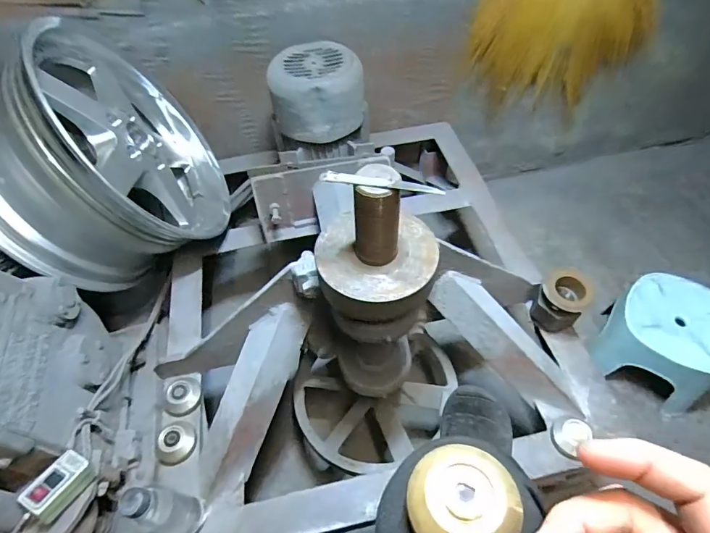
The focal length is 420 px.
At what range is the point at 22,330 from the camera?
0.589m

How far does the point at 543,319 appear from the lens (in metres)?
0.719

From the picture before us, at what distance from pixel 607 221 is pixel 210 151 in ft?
3.549

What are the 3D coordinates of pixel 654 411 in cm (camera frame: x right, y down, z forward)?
(64.0, 31.1, 90.1)

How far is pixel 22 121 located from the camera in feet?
1.966

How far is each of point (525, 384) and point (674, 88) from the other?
3.672ft

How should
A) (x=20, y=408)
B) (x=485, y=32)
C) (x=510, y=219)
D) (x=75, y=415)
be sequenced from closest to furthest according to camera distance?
(x=20, y=408)
(x=75, y=415)
(x=485, y=32)
(x=510, y=219)

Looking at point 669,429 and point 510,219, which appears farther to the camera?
point 510,219

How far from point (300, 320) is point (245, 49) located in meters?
0.621

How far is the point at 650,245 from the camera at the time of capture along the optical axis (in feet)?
3.773

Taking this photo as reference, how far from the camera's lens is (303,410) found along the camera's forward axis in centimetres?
76.4

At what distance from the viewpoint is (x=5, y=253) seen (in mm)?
658

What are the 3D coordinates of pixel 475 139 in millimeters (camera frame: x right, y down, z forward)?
(322, -339, 1125)

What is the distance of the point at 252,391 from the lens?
613 millimetres

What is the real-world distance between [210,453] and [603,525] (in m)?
0.577

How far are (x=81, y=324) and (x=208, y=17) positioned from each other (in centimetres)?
62.7

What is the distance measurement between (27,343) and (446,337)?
0.820 metres

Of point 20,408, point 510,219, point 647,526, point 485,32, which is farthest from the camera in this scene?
point 510,219

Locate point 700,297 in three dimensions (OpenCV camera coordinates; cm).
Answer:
(69.5, 6.2, 84.8)

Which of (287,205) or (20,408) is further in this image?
(287,205)

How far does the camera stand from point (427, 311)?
722 mm

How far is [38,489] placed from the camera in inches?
22.14

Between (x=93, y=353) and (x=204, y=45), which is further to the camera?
(x=204, y=45)
